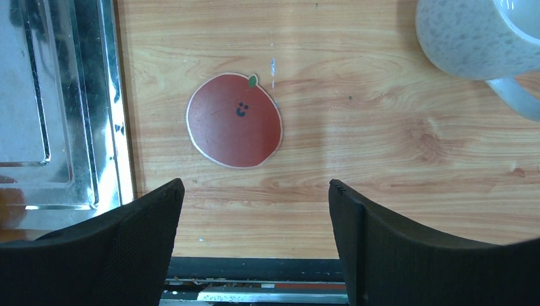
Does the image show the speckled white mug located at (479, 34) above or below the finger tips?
above
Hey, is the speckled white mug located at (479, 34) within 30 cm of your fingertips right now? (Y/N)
Y
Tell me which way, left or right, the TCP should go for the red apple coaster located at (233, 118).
left
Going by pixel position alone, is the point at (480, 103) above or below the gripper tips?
above
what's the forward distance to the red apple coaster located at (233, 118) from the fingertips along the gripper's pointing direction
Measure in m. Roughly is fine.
roughly 0.10 m
